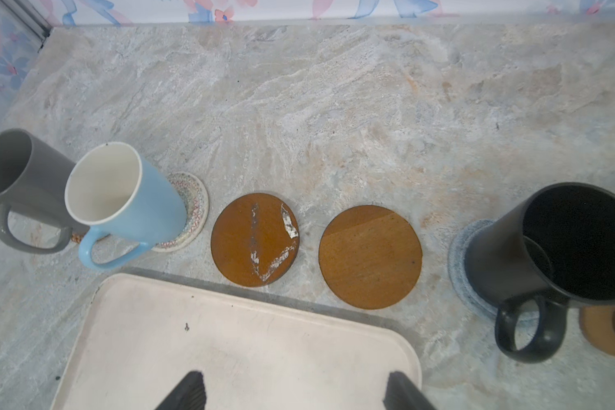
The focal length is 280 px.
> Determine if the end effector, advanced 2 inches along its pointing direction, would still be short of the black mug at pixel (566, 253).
Yep.
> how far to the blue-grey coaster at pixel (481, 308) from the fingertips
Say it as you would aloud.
Ten inches.
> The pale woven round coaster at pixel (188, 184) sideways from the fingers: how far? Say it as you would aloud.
Five inches to the left.
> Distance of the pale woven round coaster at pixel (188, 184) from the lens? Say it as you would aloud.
Fifteen inches.
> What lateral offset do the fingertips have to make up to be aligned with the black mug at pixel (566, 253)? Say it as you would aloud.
Ten inches to the right.
